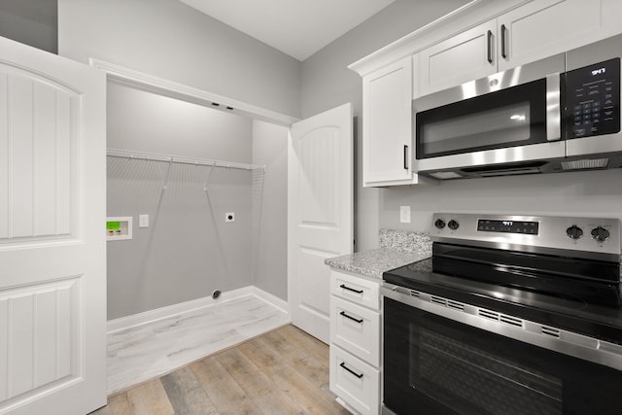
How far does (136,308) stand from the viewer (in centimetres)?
268

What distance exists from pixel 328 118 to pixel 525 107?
1.40 metres

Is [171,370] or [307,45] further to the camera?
[307,45]

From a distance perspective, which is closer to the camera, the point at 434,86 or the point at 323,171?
the point at 434,86

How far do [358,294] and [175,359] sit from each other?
65.2 inches

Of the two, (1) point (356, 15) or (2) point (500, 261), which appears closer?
(2) point (500, 261)

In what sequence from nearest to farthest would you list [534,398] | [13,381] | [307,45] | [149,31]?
[534,398], [13,381], [149,31], [307,45]

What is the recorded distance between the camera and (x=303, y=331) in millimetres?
2555

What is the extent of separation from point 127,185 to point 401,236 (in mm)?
2614

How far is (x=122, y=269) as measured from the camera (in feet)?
8.58

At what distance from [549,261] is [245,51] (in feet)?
8.52

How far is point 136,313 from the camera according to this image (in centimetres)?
268

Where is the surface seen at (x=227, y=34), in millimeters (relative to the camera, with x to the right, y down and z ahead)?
(-697, -1450, 2223)

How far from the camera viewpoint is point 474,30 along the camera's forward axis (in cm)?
132

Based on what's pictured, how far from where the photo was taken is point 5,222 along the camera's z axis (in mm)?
1307

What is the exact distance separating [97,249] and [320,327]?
1.78 meters

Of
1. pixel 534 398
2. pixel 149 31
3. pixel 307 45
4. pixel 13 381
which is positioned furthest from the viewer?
pixel 307 45

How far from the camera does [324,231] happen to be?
2.35m

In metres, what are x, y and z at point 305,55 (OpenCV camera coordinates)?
(-0.05, -1.54, 2.69)

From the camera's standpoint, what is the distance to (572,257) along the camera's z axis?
120 centimetres

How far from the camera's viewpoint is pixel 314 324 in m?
2.44

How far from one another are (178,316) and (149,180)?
1494 mm

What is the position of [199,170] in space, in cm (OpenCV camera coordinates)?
(-130, -43, 309)
